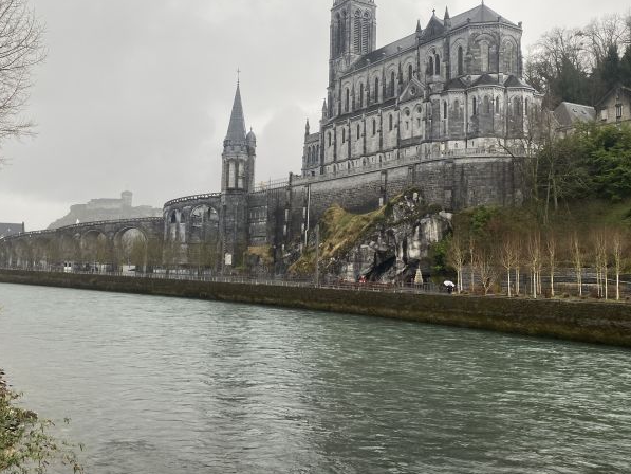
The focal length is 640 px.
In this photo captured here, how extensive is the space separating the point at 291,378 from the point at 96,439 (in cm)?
705

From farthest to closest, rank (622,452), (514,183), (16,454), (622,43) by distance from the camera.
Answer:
(622,43)
(514,183)
(622,452)
(16,454)

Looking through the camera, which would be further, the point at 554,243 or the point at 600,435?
the point at 554,243

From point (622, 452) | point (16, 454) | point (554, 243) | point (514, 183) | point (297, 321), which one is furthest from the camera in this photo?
point (514, 183)

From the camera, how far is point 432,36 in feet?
248

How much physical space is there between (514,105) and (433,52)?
48.9 ft

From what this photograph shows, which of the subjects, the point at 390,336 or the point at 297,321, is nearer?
the point at 390,336

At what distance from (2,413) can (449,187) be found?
48.5 m

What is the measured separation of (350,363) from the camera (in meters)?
19.2

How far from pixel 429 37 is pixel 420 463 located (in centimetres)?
7291

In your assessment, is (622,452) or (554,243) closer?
(622,452)

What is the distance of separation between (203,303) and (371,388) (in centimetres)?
3508

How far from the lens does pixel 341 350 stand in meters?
22.1

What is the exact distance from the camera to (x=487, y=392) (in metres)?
15.4

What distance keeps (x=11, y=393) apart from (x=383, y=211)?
154 feet

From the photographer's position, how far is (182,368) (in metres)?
17.5

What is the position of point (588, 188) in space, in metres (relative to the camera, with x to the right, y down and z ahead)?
(20.25, -3.63, 48.64)

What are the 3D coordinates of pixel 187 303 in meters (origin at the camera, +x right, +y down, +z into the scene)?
(-9.71, 4.99, 48.22)

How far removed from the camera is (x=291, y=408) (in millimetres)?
12836

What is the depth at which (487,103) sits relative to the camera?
212 ft

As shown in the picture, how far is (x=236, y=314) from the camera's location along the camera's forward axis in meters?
37.6

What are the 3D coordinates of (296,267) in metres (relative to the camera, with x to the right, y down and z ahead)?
(-1.92, 2.95, 63.39)

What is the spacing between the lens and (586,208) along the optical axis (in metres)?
48.1
